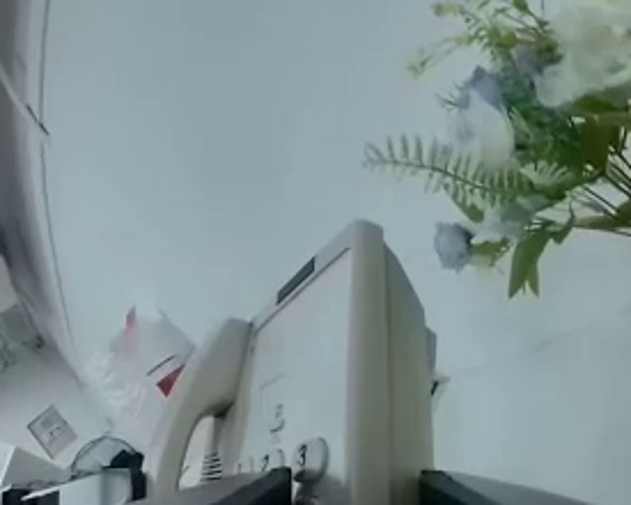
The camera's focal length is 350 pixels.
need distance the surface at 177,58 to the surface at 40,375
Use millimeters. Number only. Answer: 5568
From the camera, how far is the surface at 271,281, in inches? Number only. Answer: 27.4
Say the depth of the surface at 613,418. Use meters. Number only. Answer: 0.221
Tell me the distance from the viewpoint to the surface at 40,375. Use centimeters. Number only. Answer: 416.7
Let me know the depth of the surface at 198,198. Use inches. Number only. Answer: 28.4
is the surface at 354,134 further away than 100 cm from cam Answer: No.
